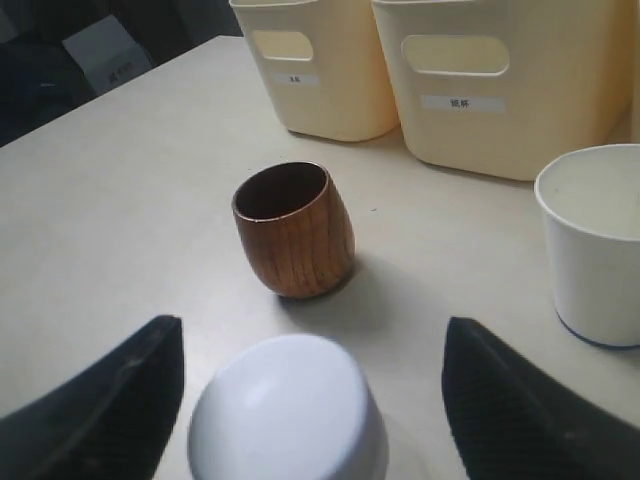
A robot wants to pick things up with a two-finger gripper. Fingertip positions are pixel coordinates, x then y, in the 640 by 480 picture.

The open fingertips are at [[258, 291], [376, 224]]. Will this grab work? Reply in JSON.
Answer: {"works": false, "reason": "slips"}

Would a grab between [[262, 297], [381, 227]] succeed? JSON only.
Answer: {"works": false, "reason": "slips"}

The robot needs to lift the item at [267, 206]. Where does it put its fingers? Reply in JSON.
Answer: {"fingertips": [[230, 249], [355, 201]]}

